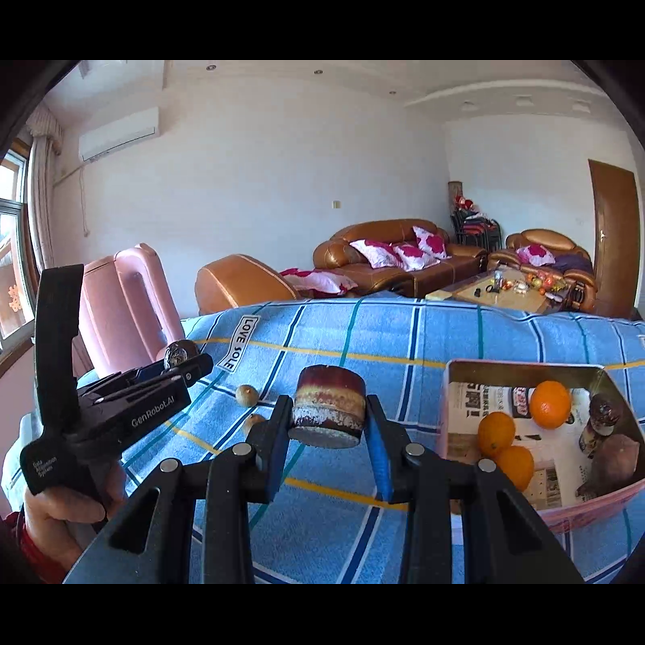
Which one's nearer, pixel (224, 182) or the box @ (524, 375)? box @ (524, 375)
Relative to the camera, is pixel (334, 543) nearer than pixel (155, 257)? Yes.
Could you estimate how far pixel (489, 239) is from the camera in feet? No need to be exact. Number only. 9
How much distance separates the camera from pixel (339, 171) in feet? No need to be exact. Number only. 8
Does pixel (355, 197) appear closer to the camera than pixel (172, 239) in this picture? No.
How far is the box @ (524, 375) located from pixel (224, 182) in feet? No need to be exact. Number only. 8
